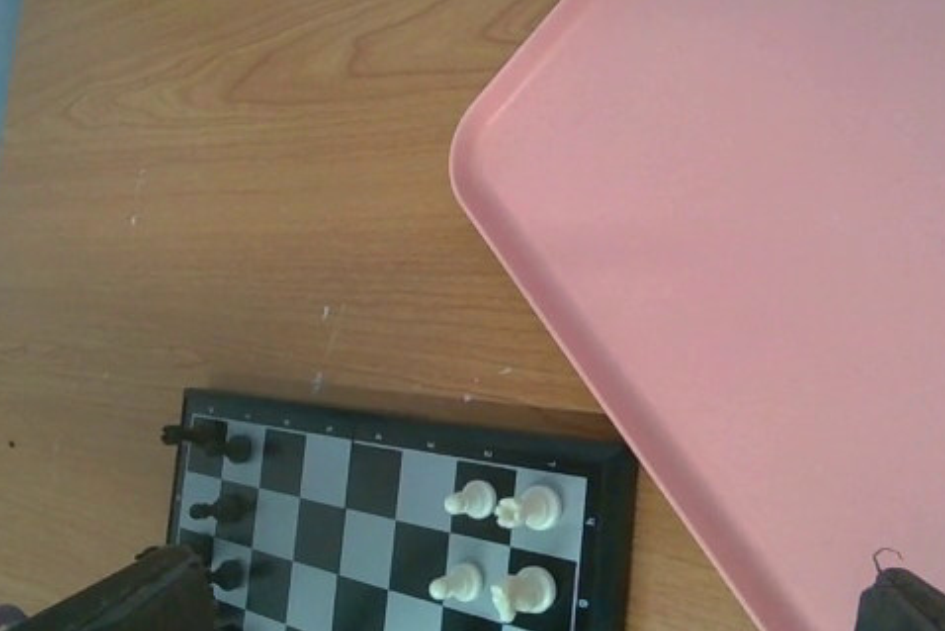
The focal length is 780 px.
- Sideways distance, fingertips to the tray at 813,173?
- Right 3.9 inches.
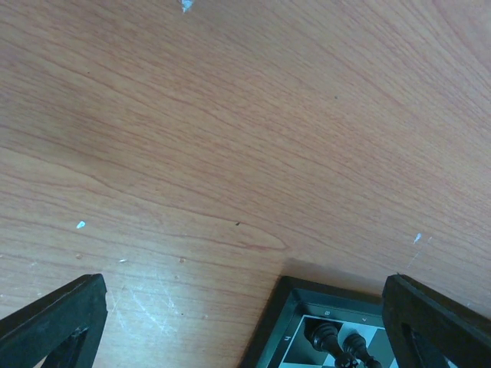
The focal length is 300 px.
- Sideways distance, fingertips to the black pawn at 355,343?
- Right 2.8 inches.
